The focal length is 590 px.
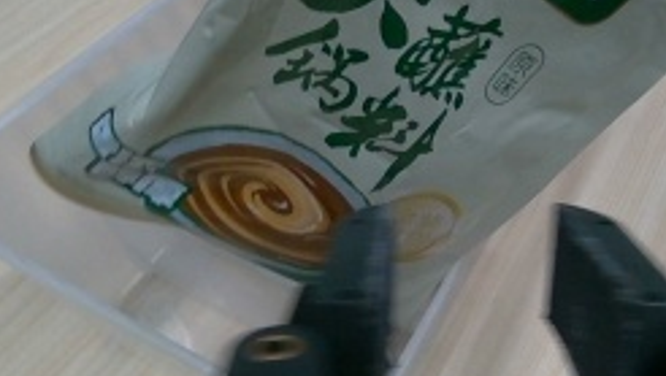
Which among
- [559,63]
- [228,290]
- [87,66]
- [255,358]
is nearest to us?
[255,358]

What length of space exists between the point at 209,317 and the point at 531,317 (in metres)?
0.133

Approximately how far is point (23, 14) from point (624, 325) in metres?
0.450

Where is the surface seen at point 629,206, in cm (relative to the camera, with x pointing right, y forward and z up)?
(13.6, 25.4, -0.8)

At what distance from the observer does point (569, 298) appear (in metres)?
0.091

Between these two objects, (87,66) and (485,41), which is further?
(87,66)

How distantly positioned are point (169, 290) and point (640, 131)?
238 mm

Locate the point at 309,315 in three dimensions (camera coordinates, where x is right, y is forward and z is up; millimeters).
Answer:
(-3, 79, -17)

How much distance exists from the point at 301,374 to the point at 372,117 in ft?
0.304

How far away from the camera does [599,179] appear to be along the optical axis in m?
0.267

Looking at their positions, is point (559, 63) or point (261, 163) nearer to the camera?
point (559, 63)

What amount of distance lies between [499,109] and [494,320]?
0.380ft

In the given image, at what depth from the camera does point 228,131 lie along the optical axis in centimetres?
16.1

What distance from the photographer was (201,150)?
0.543ft

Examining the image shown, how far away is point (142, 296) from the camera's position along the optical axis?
26.3 centimetres

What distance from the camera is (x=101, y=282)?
24.9cm

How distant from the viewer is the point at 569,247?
9.1cm

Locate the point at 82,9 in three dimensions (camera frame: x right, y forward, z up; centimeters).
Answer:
(-16.3, 42.4, 11.8)

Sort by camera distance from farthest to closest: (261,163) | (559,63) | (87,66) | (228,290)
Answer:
1. (228,290)
2. (87,66)
3. (261,163)
4. (559,63)

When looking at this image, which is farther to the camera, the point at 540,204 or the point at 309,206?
the point at 540,204

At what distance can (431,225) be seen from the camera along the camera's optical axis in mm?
165

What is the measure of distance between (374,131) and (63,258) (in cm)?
13.6

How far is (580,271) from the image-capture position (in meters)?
0.086
